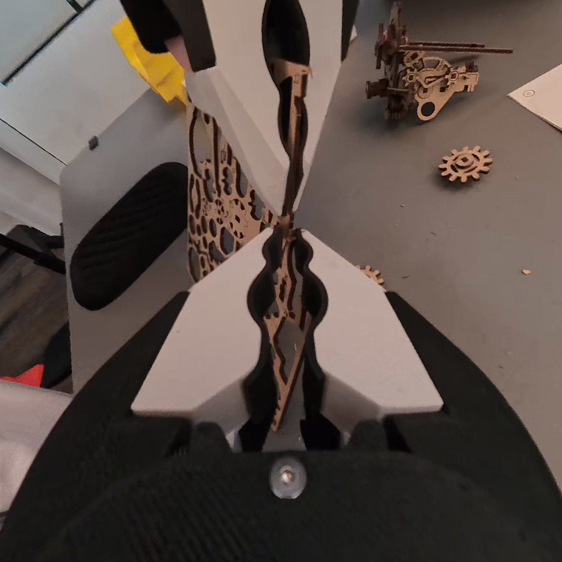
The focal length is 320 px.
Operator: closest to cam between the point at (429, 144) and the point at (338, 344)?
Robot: the point at (338, 344)
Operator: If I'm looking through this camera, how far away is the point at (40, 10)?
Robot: 197.0 cm
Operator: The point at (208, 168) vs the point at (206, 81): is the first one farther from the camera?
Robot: yes
